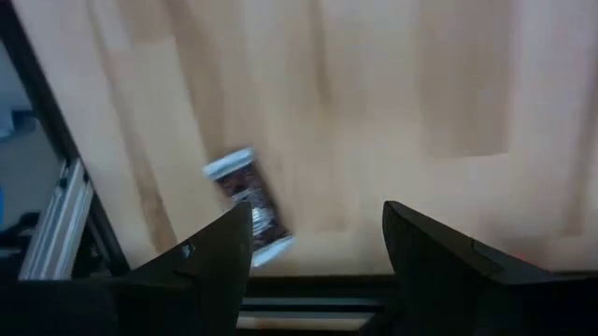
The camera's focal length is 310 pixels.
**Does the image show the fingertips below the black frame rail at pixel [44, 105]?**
Yes.

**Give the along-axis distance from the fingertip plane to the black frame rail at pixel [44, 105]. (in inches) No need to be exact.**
Along the gripper's pointing direction, the black frame rail at pixel [44, 105] lies ahead of the fingertips by 4 in.

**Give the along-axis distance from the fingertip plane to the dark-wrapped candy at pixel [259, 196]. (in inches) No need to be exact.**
Along the gripper's pointing direction, the dark-wrapped candy at pixel [259, 196] lies ahead of the fingertips by 3 in.

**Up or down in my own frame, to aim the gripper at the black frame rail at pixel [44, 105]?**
In the tool frame, pointing straight at the black frame rail at pixel [44, 105] requires the gripper to move up.

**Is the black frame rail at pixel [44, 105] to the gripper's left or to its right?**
Aligning the TCP with the black frame rail at pixel [44, 105] requires a shift to the left.

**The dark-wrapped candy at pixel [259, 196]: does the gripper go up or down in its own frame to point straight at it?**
In the gripper's frame, pointing straight at the dark-wrapped candy at pixel [259, 196] requires the gripper to move down.

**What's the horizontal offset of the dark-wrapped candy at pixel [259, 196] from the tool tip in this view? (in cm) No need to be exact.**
Seen from the wrist camera, the dark-wrapped candy at pixel [259, 196] is offset from the fingertips by 3 cm left.

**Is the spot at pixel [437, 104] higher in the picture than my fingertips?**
Yes.

